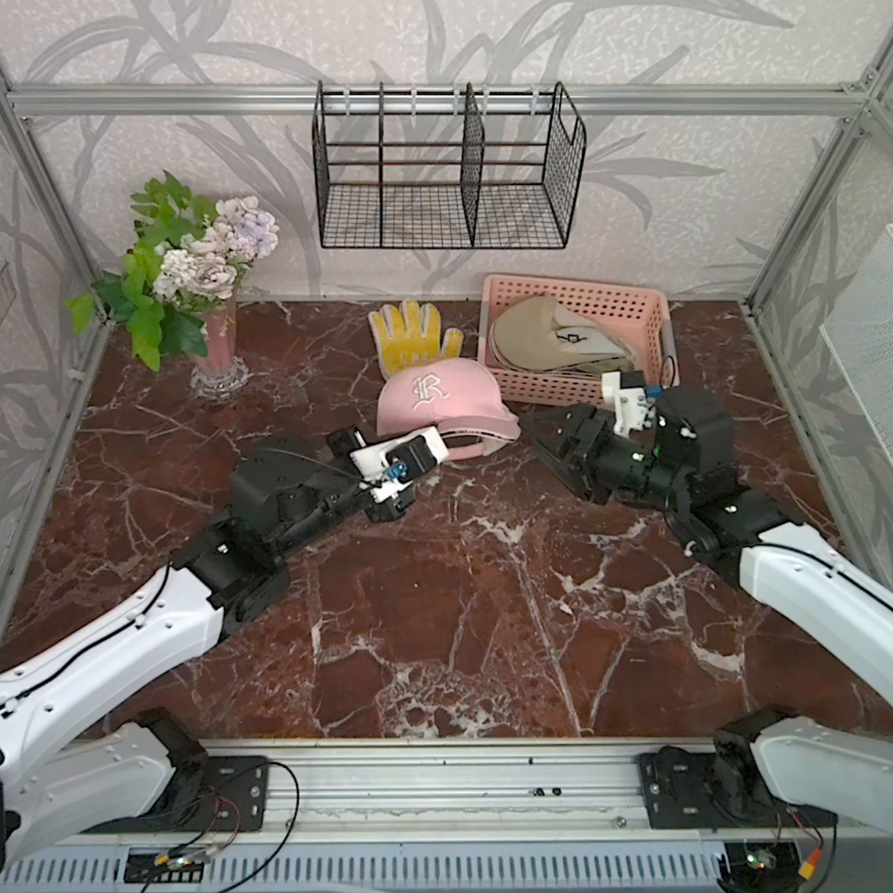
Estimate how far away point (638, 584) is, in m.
0.908
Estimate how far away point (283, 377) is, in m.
1.127
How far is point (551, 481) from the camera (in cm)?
100.1
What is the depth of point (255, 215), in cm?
93.5
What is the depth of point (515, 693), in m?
0.822
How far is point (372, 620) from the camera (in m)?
0.878
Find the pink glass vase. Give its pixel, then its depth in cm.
(220, 375), 108.6 cm
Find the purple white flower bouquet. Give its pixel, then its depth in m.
(190, 255), 0.852 m
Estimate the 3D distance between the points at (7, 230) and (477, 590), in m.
0.836
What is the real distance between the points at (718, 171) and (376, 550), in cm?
78.0
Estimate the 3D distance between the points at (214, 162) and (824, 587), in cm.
93.5
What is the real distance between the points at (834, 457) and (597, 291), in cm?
44.5
